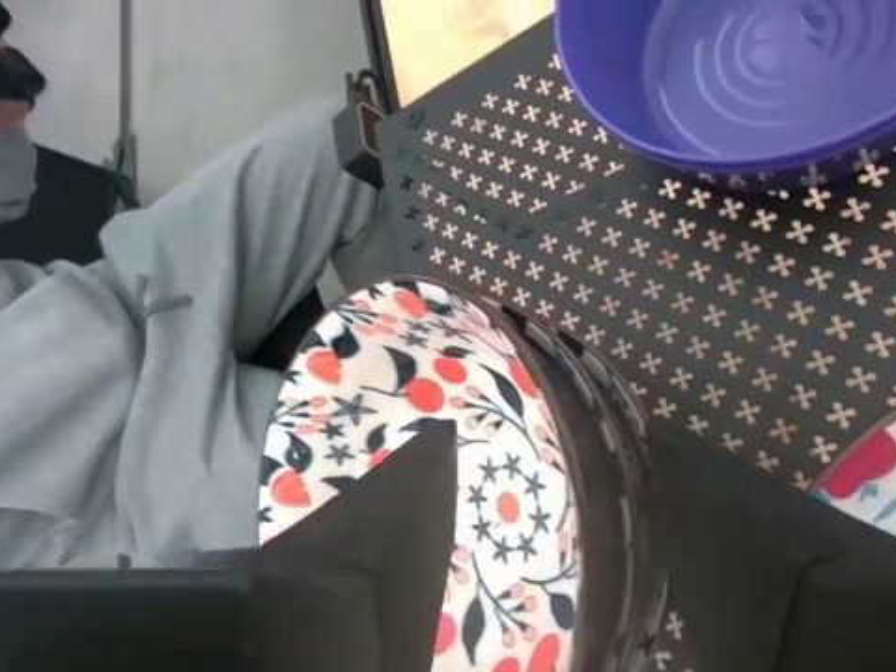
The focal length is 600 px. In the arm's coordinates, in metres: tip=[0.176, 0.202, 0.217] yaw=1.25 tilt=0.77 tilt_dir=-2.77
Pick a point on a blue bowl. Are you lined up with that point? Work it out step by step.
Blue bowl: at (766, 92)
Spot straight below the gripper: (693, 452)
Offset right in the picture: about 0.033 m
Offset up in the picture: about 0.111 m
Picture right, in the arm's axes = (cos(yaw), sin(yaw)) = (cos(1.25), sin(1.25)) = (0.315, 0.949)
Picture up, in the arm's axes = (-sin(yaw), cos(yaw)) = (-0.949, 0.315)
Move = offset right * picture right + offset up * picture up = 0.033 * (0.315, 0.949) + 0.111 * (-0.949, 0.315) = (-0.095, 0.066) m
New position = tip + move = (0.176, 0.202) + (-0.095, 0.066) = (0.081, 0.268) m
Distance to move = sqrt((-0.095)^2 + 0.066^2) = 0.116 m
Lined up (within 0.02 m)? 0.116 >= 0.02, so no
